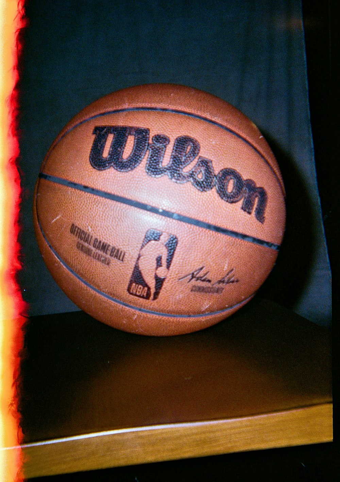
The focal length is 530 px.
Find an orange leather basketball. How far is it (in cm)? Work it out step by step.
Pixel: (160, 209)
Endpoints: (64, 290), (257, 128)
Span in the image = sqrt((257 - 64)^2 + (290 - 128)^2) = 252 px
Real span ≈ 23.9 cm
Depth = focal length * real span / span in the image = 530 * 23.9 / 252 = 50.3 cm
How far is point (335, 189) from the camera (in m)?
0.443
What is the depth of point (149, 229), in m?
0.482
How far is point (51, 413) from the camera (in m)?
0.435
